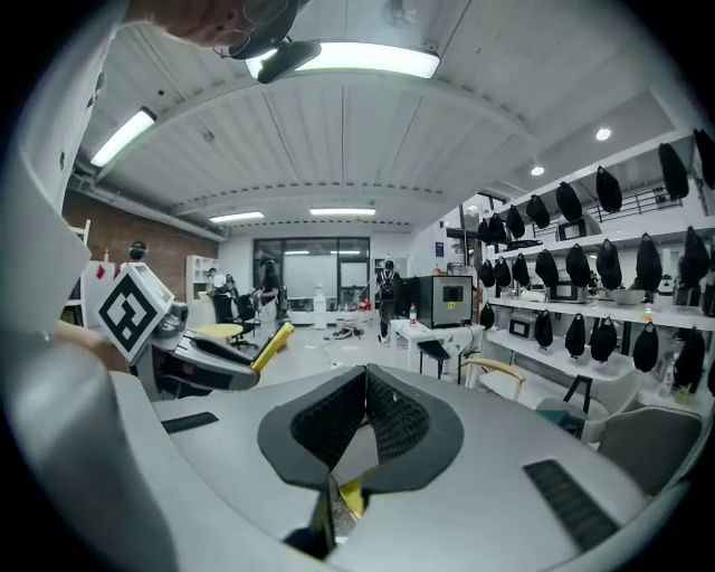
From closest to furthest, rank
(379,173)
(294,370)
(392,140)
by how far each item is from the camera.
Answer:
(392,140), (294,370), (379,173)

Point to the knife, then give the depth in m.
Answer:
(273,344), 0.177 m

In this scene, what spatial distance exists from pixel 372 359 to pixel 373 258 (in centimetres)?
285.4

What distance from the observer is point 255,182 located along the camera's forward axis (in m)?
2.346

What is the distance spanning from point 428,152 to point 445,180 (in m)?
0.770

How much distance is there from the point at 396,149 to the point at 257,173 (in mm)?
2110

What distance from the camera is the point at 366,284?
15.896 ft

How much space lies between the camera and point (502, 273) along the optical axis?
3.958 ft

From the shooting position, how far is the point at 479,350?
4.406 ft

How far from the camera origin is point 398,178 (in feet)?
8.076

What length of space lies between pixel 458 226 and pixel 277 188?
5.534 meters

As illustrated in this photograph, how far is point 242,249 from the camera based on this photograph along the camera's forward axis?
4273 mm

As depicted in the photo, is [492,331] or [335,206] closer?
[492,331]

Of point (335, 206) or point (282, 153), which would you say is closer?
point (282, 153)

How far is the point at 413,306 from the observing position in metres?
1.538

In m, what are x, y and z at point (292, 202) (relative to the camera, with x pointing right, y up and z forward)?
(-1.491, 1.697, 3.137)

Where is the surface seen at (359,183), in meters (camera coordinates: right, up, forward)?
(-0.087, 1.740, 2.654)

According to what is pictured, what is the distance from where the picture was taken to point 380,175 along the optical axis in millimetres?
2431
